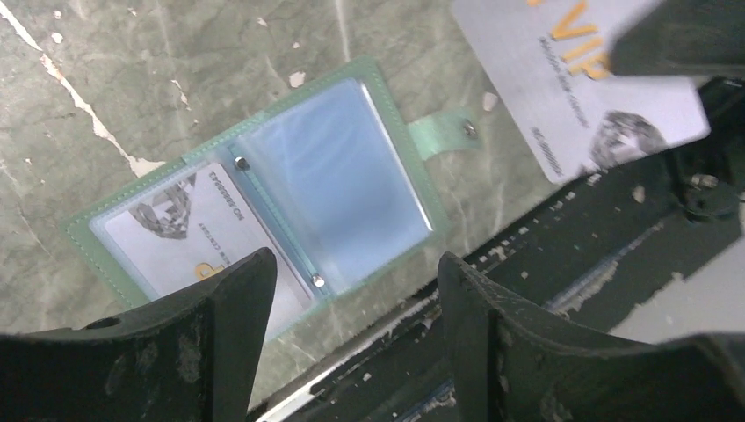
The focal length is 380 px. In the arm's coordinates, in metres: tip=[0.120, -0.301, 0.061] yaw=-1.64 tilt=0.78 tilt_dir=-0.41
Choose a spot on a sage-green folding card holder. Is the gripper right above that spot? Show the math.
Sage-green folding card holder: at (306, 185)
Where the gripper would land: (332, 233)
Offset right in the picture ≈ -0.013 m
Offset up in the picture ≈ 0.025 m
Picture right, in the arm's axes = (cos(yaw), sin(yaw)) = (cos(-1.64), sin(-1.64)) = (-0.069, -0.998)
Picture up, in the arm's axes = (-sin(yaw), cos(yaw)) = (0.998, -0.069)
Move = offset right * picture right + offset up * picture up = -0.013 * (-0.069, -0.998) + 0.025 * (0.998, -0.069) = (0.026, 0.011) m
Goal = tip + move = (0.120, -0.301) + (0.026, 0.011) = (0.146, -0.290) m
Distance to move = sqrt(0.026^2 + 0.011^2) = 0.028 m
Lined up (within 0.02 m)? 0.028 >= 0.02, so no
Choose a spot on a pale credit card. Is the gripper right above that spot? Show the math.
Pale credit card: at (598, 119)
Where the gripper would land: (332, 233)
Offset right in the picture ≈ 0.084 m
Offset up in the picture ≈ 0.054 m
Picture right, in the arm's axes = (cos(yaw), sin(yaw)) = (cos(-1.64), sin(-1.64)) = (-0.069, -0.998)
Picture up, in the arm's axes = (-sin(yaw), cos(yaw)) = (0.998, -0.069)
Move = offset right * picture right + offset up * picture up = 0.084 * (-0.069, -0.998) + 0.054 * (0.998, -0.069) = (0.048, -0.088) m
Goal = tip + move = (0.120, -0.301) + (0.048, -0.088) = (0.168, -0.389) m
Distance to move = sqrt(0.048^2 + (-0.088)^2) = 0.100 m
Lined up (within 0.02 m)? 0.100 >= 0.02, so no
